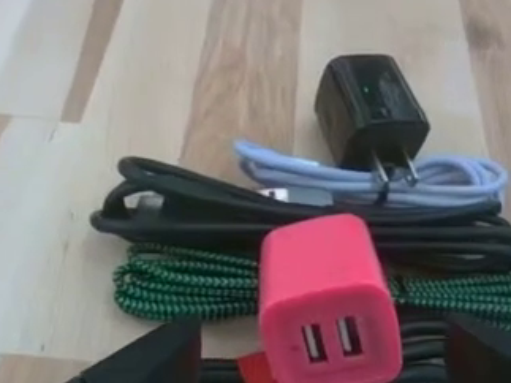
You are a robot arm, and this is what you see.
### How far must I push the gripper forward so the fingertips line up with the pink charger @ (318,303) (millimetres)?
About 14mm, forward only.

